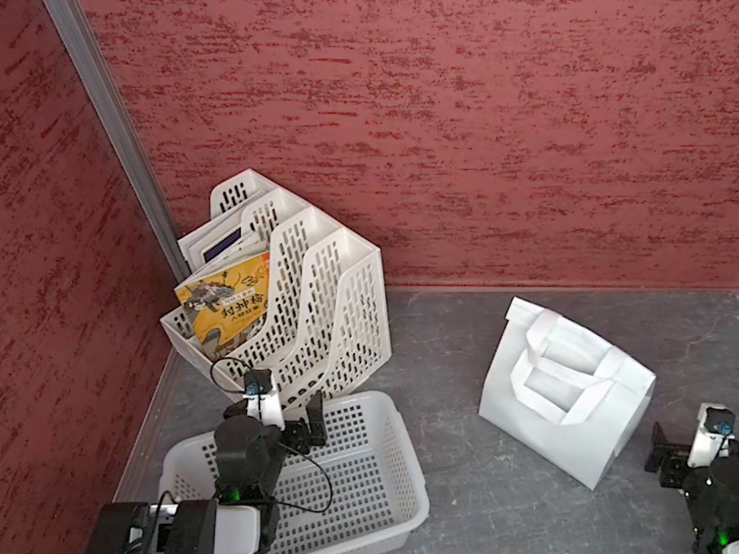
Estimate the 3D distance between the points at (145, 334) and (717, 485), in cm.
98.3
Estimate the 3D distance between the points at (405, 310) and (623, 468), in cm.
52.0
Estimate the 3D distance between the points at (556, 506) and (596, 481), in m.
0.07
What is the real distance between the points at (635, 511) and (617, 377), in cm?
26.3
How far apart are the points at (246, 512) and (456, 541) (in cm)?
34.5
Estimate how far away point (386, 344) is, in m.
1.08
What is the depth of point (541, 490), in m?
0.95
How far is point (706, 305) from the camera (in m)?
1.22
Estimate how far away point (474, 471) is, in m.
0.97
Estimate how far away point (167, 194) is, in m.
1.09
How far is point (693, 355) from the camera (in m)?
1.14
